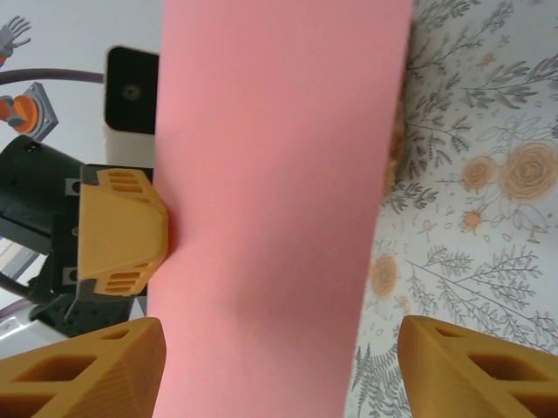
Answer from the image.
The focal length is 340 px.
measured depth of point column 150, row 70: 171 mm
measured depth of point column 123, row 195: 118 mm
measured depth of point column 118, row 351: 72 mm
